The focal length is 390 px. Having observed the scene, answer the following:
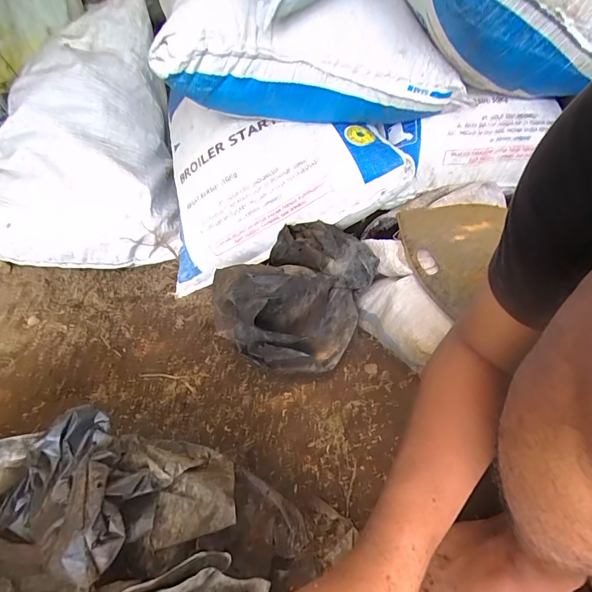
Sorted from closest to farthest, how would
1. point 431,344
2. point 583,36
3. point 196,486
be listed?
point 196,486 < point 431,344 < point 583,36

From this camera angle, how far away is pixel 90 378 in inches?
28.00

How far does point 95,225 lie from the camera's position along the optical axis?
0.918 meters

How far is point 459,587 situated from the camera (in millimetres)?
376

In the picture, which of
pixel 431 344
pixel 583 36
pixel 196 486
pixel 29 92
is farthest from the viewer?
pixel 29 92

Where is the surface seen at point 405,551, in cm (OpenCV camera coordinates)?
(7.5, 17.6, 26.5)

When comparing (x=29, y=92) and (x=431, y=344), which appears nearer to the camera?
(x=431, y=344)

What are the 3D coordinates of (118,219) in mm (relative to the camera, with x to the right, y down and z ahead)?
(-431, -187, 938)

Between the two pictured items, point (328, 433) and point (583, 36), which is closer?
point (328, 433)

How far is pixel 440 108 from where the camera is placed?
755 millimetres

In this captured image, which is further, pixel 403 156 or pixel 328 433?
pixel 403 156

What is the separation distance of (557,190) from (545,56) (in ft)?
1.817

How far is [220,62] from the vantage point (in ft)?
1.922

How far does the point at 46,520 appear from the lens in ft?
1.281

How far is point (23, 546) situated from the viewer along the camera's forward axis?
1.215ft

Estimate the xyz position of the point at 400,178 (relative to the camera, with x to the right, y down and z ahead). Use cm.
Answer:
(19.7, -22.2, 72.7)

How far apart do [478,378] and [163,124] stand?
3.352 feet

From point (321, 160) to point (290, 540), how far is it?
23.74 inches

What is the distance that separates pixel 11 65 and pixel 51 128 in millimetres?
588

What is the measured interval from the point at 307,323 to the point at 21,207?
0.706 metres

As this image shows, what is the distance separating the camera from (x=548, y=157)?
0.278 meters

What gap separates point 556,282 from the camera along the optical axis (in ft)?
1.013

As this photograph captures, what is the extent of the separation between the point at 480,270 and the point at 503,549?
353 millimetres
